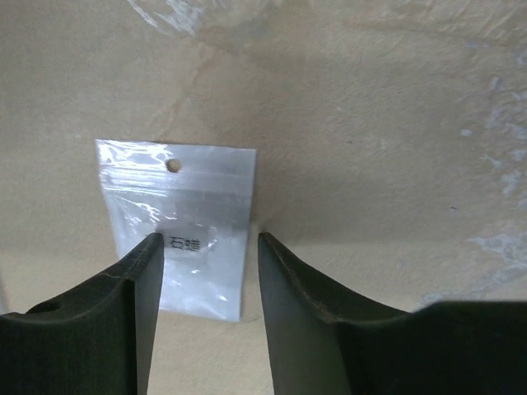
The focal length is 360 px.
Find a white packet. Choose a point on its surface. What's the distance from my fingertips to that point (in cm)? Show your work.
Where the fingertips would meet: at (210, 240), depth ≈ 15.0 cm
White packet: at (188, 205), depth ≈ 14.5 cm
Forward = object depth - fingertip depth = 14.5 - 15.0 = -0.5 cm
Right of the fingertips ≈ -0.9 cm
Down from the fingertips ≈ -1.4 cm
Distance = √(forward² + right² + down²) = √((-0.5)² + (-0.9)² + (-1.4)²) = 1.7 cm
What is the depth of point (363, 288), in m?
0.162
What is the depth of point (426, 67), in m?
0.106
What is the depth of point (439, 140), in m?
0.119
